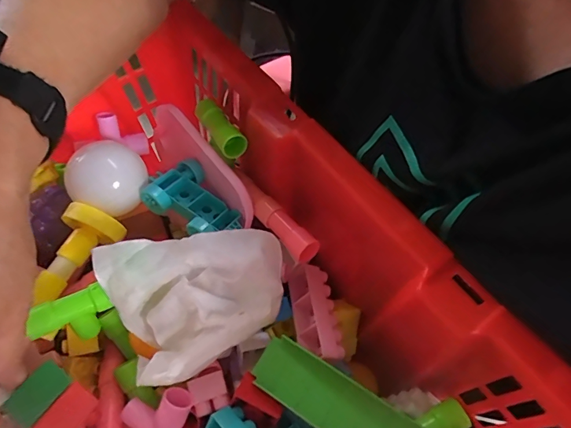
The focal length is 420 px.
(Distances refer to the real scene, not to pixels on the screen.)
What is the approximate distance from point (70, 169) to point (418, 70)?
0.815 ft

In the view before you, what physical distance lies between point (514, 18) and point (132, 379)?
29.3cm

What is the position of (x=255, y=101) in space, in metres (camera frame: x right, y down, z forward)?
(-0.020, -0.075, 0.276)

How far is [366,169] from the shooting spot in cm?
25.0

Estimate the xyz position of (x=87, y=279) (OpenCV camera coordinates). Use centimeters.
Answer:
(-14.4, 4.8, 30.2)

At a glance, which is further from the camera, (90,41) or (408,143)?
(90,41)

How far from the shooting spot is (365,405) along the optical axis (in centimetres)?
26.2

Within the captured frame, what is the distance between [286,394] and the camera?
26.5cm

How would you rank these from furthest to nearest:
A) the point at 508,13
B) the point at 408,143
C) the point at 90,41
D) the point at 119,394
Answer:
1. the point at 119,394
2. the point at 90,41
3. the point at 408,143
4. the point at 508,13

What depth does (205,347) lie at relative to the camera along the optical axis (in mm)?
254

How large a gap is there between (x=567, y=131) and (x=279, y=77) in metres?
0.335

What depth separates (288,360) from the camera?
27.6 centimetres

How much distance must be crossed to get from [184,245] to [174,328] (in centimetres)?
5.3

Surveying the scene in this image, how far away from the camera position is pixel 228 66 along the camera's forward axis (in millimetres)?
293

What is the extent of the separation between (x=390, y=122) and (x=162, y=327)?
0.187 m

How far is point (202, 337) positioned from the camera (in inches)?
10.05

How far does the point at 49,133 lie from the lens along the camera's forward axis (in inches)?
8.84

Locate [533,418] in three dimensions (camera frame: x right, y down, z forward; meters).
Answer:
(0.127, 0.105, 0.213)

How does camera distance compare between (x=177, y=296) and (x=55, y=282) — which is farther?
(x=55, y=282)

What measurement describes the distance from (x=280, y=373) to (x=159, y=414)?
79mm

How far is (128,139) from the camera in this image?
13.73 inches

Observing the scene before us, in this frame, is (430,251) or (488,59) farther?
(430,251)

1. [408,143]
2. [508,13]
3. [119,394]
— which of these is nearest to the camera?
[508,13]
